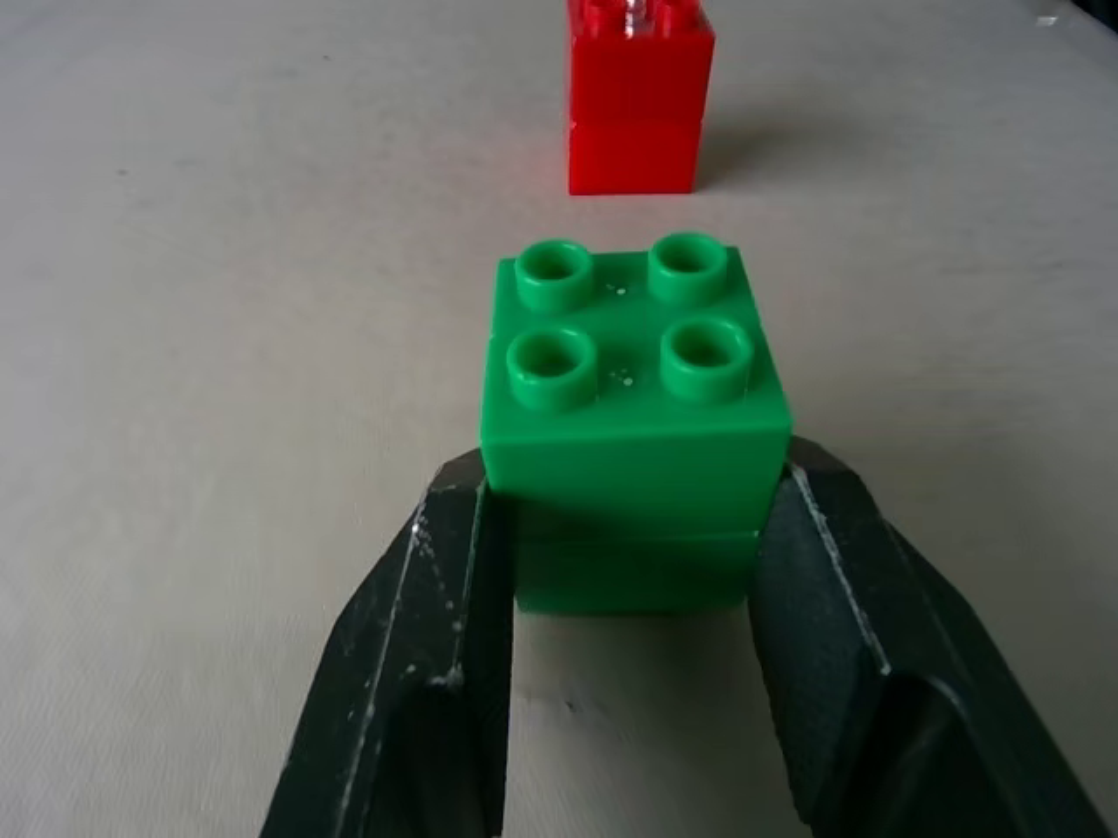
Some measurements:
How wide is the green cube seen at column 638, row 419 where the fingers would close on it, in centimeters? Leave out the unit. -> 3.2
Along its longest axis, how long is the green cube seen at column 638, row 419, in centimeters? Leave out the unit. -> 4.6
How far is the green cube seen at column 638, row 419 from where the picture was taken, in centimeters? Leave out the unit. -> 7.3
